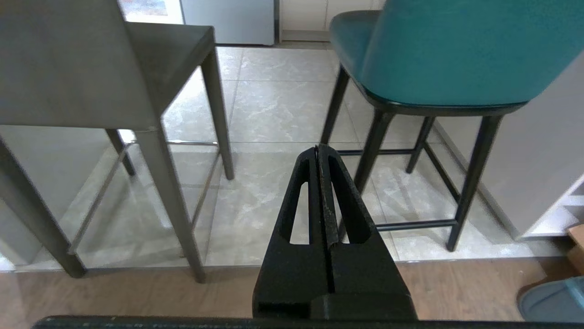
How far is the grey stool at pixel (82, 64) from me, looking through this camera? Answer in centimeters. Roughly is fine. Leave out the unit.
42
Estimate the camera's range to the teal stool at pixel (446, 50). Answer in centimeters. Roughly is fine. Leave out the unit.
48
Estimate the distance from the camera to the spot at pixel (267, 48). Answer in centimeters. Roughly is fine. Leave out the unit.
215
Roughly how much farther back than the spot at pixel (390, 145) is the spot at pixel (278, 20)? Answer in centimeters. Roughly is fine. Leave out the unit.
72
